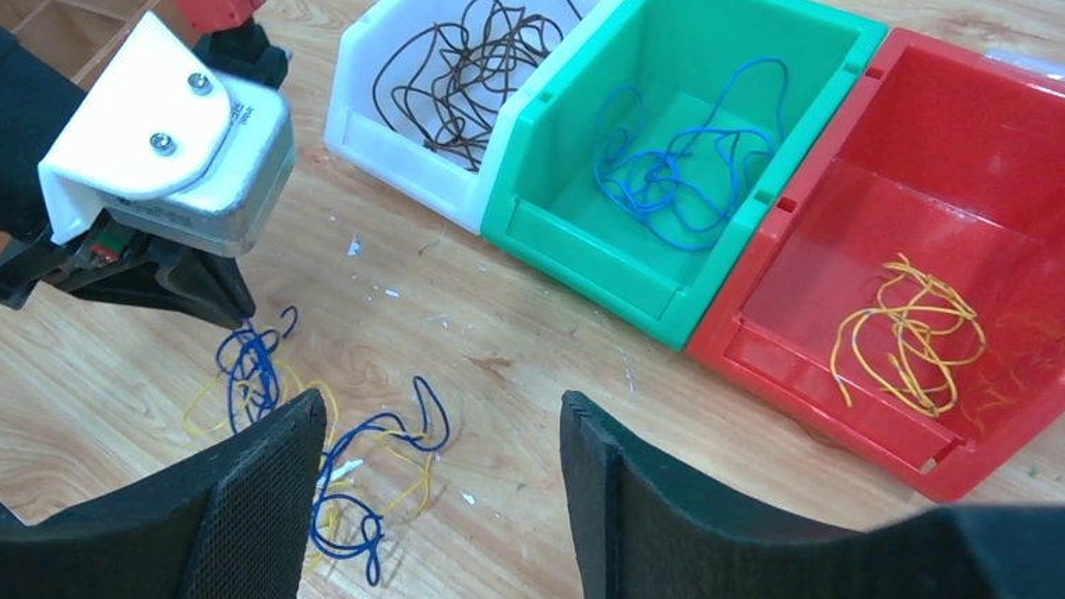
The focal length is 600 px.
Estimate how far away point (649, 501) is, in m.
0.08
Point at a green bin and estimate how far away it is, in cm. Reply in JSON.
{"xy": [672, 45], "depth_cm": 35.3}
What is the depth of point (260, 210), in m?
0.16
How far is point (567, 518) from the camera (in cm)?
28.2
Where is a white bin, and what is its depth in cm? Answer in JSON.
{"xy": [422, 172], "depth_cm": 33.4}
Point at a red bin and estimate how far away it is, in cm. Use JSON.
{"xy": [927, 182], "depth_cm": 32.2}
